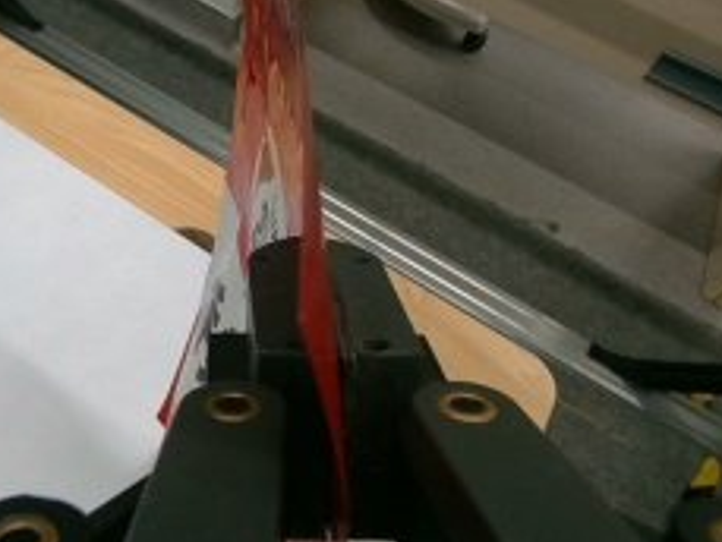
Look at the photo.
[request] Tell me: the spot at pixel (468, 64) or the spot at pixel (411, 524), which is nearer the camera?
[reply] the spot at pixel (411, 524)
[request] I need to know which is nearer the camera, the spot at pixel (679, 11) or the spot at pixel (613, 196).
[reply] the spot at pixel (679, 11)
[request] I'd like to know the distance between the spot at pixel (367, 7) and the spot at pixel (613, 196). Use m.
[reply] around 0.79 m
